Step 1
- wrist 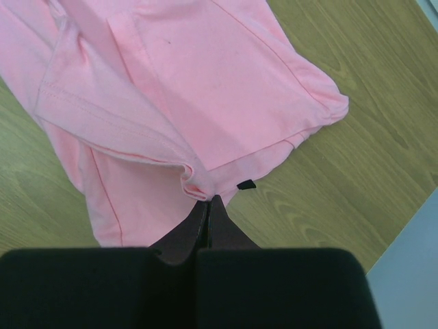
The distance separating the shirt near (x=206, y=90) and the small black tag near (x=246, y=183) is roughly 10 cm.
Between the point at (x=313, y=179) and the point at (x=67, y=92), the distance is 26 cm.
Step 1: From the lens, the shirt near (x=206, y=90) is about 27 cm away.
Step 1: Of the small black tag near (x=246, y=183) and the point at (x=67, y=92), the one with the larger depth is the small black tag near (x=246, y=183).
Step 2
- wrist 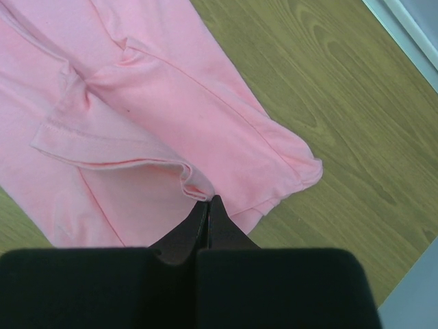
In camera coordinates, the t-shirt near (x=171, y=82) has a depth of 26 cm.
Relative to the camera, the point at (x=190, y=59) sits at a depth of 26 cm.
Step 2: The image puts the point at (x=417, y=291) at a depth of 33 cm.
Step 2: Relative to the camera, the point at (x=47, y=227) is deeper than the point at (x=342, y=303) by 22 cm.
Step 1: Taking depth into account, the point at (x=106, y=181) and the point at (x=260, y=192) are 16 cm apart.
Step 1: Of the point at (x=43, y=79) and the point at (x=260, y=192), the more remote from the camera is the point at (x=260, y=192).
